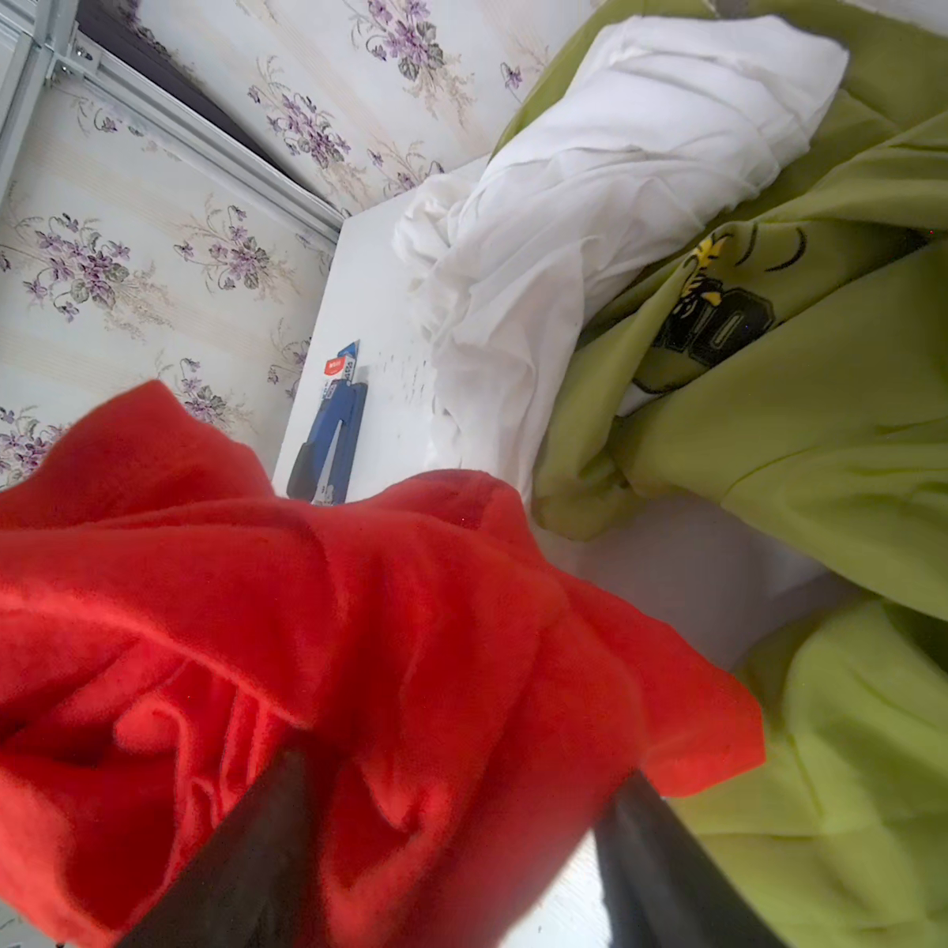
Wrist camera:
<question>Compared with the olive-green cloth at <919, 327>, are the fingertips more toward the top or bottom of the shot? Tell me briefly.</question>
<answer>The fingertips are closer to the bottom edge than the olive-green cloth at <919, 327>.</answer>
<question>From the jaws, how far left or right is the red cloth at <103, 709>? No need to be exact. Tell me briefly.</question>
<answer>Maybe 0.06 m to the left.</answer>
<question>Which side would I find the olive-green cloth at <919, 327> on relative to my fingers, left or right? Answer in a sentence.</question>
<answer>The answer is right.</answer>
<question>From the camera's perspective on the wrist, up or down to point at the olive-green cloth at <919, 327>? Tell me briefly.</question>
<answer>Up, in its own frame.</answer>
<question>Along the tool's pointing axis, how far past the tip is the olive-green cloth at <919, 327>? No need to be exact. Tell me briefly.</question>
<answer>About 0.15 m.</answer>
